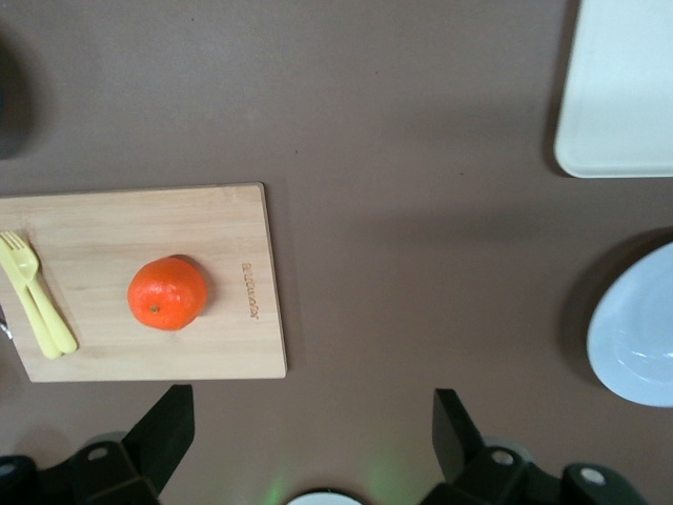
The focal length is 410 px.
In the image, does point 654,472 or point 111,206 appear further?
point 654,472

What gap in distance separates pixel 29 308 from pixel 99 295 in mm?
81

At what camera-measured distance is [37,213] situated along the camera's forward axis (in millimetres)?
427

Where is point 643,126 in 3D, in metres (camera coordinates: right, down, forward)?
(0.289, -0.124, 0.385)

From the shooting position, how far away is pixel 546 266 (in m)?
0.447

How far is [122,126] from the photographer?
40.2 cm

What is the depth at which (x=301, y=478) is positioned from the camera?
1.924 ft

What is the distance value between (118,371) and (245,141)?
0.334m

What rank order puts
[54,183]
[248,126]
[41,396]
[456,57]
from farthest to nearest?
[41,396], [54,183], [248,126], [456,57]

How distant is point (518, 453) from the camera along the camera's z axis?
0.351ft

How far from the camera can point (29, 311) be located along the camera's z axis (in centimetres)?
46.6

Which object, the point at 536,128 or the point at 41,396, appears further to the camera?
the point at 41,396

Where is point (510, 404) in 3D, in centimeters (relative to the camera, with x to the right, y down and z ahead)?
(22.1, 19.1, 52.4)

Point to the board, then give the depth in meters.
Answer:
(126,233), 0.433 meters

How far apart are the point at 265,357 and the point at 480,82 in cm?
37.6

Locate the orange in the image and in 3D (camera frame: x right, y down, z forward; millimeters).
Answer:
(168,291), at (-168, 34, 399)

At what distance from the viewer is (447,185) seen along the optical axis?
0.416 meters

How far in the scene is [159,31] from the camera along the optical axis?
368 millimetres

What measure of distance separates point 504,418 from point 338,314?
0.268 metres

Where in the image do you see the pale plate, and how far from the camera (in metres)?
(636, 331), 0.461 metres

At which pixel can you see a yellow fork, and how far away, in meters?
(54,317), 0.468 meters
